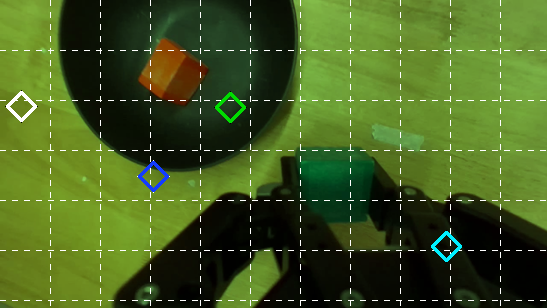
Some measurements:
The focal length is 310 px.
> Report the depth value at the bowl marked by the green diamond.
26.8 centimetres
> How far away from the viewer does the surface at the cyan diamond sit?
9.0 centimetres
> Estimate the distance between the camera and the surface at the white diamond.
31.1 centimetres
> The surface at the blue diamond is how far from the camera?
29.5 centimetres
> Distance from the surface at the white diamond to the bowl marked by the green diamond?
21.8 centimetres
